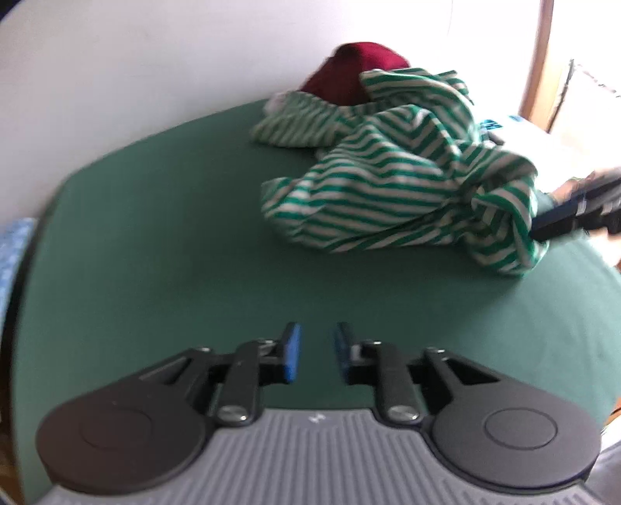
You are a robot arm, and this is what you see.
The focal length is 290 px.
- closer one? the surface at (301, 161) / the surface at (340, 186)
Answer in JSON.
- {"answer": "surface at (340, 186)"}
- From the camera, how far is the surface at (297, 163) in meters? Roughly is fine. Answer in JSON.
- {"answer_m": 0.34}
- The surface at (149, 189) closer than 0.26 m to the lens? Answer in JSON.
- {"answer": false}
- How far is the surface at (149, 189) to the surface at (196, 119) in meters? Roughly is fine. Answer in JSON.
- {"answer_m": 0.24}
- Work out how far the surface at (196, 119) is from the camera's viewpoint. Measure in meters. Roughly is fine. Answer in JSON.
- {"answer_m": 0.48}
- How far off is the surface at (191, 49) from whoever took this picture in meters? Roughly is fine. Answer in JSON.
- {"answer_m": 0.43}
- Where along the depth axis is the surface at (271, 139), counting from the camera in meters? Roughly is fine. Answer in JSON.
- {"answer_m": 0.38}
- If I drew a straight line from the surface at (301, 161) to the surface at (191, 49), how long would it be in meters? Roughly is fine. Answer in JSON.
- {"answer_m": 0.39}
